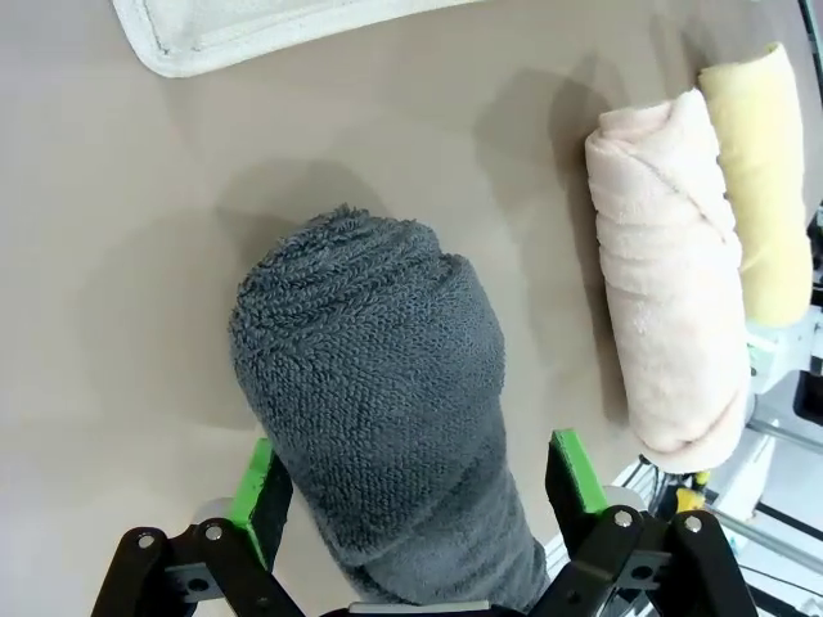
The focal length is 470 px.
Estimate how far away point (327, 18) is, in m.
0.14
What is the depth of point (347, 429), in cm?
10.8
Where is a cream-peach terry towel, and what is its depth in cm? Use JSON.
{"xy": [670, 244], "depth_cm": 18.5}
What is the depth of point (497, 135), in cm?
19.1
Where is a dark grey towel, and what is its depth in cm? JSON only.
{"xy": [367, 339], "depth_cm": 10.5}
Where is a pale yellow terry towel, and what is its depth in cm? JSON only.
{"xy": [750, 95], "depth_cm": 22.8}
